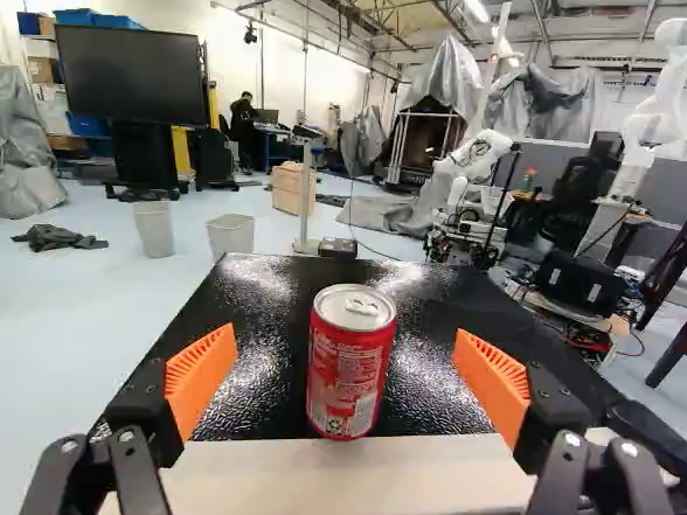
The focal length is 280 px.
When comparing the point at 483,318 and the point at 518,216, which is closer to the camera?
the point at 483,318

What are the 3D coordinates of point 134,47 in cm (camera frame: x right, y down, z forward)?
(-214.9, -216.4, 294.6)

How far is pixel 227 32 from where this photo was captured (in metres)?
5.724

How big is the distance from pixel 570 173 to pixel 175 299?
2.815 meters

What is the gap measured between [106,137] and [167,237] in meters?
3.399

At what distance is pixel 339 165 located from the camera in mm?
8035

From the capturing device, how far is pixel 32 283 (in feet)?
5.675

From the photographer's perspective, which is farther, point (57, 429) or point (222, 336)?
point (57, 429)

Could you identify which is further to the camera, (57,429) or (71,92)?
(71,92)

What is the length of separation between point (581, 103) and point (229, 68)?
6.226 meters

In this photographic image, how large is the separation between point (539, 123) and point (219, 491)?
4.418 m

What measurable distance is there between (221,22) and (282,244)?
555.9 centimetres

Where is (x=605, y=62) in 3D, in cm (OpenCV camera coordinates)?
(561.0, -418.1, 589.3)

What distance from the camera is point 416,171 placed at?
5.582m

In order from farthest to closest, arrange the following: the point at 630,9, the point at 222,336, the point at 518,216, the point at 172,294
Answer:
the point at 630,9
the point at 518,216
the point at 172,294
the point at 222,336

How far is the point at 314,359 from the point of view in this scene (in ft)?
0.589

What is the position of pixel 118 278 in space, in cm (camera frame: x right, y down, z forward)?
(-150.8, 14.4, 187.7)

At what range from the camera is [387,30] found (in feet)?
23.573

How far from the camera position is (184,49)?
297.5cm

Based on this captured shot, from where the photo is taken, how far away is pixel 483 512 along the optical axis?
165mm

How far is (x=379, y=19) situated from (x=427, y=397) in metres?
8.789

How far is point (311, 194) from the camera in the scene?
3.550 m

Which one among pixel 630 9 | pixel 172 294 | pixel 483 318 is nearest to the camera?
pixel 483 318
